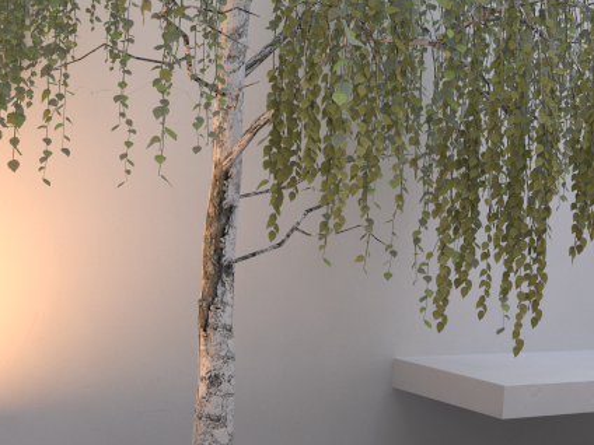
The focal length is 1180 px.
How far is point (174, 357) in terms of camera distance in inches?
150

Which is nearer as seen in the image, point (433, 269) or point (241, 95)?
point (241, 95)

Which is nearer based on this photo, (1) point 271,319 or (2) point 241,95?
(2) point 241,95

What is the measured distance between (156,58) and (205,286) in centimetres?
84

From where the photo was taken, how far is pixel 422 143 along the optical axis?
4145 millimetres

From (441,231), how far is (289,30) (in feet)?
1.77

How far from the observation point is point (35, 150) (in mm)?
3628

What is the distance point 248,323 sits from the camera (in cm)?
391

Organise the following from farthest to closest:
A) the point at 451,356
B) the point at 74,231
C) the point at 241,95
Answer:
1. the point at 451,356
2. the point at 74,231
3. the point at 241,95

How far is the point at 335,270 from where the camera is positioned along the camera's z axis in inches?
158

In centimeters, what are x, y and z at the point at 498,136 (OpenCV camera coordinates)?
(42, -18, 248)

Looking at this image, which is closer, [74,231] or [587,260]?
[74,231]

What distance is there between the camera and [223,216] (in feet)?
10.7

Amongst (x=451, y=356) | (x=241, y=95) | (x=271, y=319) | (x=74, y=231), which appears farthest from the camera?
(x=451, y=356)

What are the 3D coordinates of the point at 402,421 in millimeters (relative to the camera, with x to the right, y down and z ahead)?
(381, 701, 4158)

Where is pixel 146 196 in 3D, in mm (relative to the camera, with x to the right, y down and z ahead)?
(-433, -77, 3761)

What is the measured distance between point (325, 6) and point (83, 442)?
5.82 feet

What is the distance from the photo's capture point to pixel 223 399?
128 inches

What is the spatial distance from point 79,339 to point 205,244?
625mm

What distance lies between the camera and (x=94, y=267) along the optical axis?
12.2 feet

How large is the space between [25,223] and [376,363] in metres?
1.23

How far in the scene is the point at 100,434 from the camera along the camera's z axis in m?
3.74

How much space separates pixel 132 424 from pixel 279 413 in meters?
0.47
